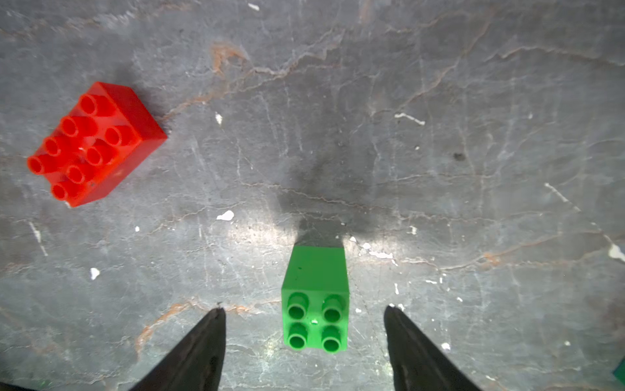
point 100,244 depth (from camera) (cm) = 15.3
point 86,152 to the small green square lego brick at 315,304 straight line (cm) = 13.2
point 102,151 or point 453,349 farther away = point 453,349
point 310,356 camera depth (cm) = 16.2
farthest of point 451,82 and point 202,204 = point 202,204
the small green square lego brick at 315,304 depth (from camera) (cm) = 10.2
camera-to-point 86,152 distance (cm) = 10.8
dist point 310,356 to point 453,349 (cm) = 9.8
